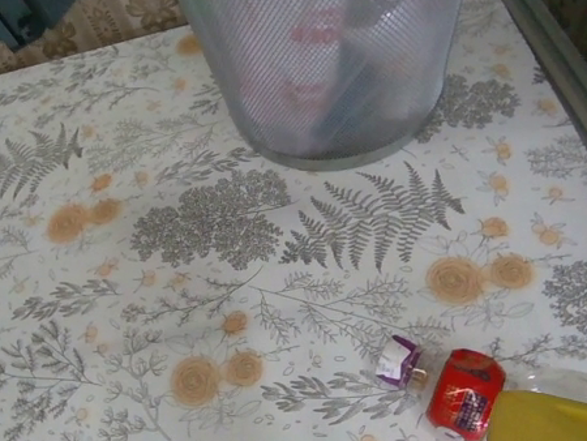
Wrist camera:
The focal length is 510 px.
**Question:** How far are the gripper fingertips from the red-labelled bottle near (468, 393)?
**Answer:** 25.7 centimeters

